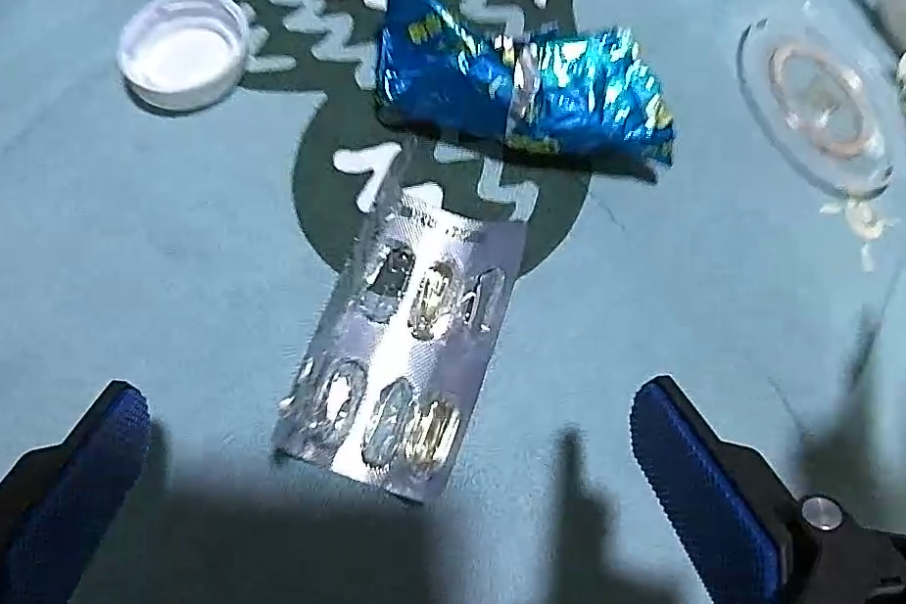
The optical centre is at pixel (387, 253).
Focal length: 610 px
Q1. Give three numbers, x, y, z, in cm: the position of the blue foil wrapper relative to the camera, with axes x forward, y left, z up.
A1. [15.4, -4.0, 3.6]

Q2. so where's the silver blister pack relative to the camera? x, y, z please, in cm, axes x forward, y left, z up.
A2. [14.1, 0.1, -4.0]

